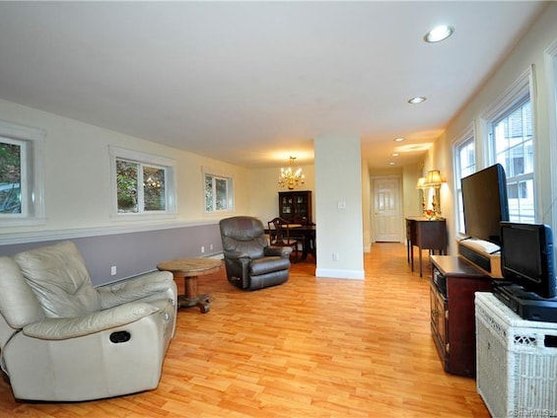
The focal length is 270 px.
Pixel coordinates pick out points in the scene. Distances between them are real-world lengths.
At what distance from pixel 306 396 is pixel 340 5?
7.82 feet

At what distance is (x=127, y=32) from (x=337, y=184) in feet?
11.5

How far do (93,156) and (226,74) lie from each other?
259 centimetres

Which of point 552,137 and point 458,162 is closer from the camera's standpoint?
point 552,137

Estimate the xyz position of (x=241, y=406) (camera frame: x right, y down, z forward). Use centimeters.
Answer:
(-23, 121, 166)

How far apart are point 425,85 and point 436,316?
2.15 m

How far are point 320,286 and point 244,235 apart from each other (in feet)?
4.80

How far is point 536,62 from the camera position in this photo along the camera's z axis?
1.80 m

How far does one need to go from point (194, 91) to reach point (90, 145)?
207 cm

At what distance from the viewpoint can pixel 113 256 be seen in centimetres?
396

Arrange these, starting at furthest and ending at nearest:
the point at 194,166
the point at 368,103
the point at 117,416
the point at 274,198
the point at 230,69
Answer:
the point at 274,198 → the point at 194,166 → the point at 368,103 → the point at 230,69 → the point at 117,416

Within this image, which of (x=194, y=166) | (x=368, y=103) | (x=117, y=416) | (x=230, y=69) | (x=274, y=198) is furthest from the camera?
(x=274, y=198)

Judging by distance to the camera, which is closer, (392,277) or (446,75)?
(446,75)

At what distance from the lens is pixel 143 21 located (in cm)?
165

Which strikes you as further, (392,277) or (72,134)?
(392,277)

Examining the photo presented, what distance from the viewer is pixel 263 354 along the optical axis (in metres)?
2.24

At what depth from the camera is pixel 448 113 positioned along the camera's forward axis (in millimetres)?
3532

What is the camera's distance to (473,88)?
9.10 feet

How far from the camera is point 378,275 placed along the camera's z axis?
4672 mm

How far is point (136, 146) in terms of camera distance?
4.46 metres

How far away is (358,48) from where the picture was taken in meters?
2.00

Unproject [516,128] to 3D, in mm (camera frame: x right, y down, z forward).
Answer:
(2020, -684, 2334)

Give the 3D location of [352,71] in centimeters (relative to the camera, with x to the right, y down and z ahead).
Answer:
(64, -119, 235)
